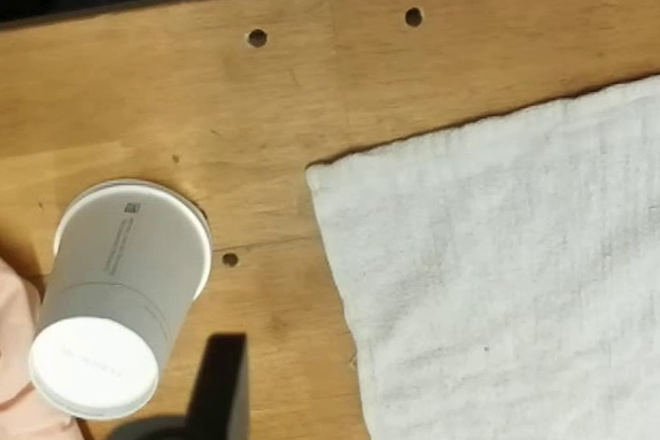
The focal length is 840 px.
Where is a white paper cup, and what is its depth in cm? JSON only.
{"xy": [119, 290], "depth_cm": 39.7}
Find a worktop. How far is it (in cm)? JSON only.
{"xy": [257, 116], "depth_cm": 45.6}
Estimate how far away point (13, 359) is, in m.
0.481
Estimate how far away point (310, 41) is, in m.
0.435
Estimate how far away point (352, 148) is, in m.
0.465
